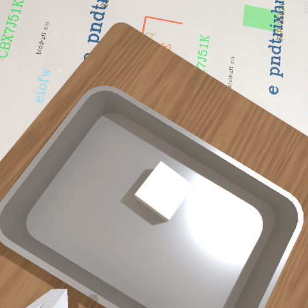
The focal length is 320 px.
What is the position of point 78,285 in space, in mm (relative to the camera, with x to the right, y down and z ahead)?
(-75, 132, 337)

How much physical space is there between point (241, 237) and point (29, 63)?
1.239 feet

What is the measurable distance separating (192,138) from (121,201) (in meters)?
0.13

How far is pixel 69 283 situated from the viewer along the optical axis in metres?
0.34

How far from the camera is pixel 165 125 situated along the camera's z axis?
383 mm

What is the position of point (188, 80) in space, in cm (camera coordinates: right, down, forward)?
(5.1, -10.8, 47.2)

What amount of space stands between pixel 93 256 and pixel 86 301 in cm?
5.2

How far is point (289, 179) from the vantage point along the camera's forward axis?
438mm

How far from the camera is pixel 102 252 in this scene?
41.3cm

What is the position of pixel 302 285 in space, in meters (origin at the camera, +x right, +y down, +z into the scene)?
(0.196, 0.174, 0.405)

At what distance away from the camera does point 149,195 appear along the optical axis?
1.244 ft

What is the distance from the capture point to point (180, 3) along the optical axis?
0.50 meters

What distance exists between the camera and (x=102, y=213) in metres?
0.42

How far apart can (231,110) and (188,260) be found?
0.715 ft

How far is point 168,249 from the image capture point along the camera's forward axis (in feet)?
1.36

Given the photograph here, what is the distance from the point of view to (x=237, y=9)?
0.50m
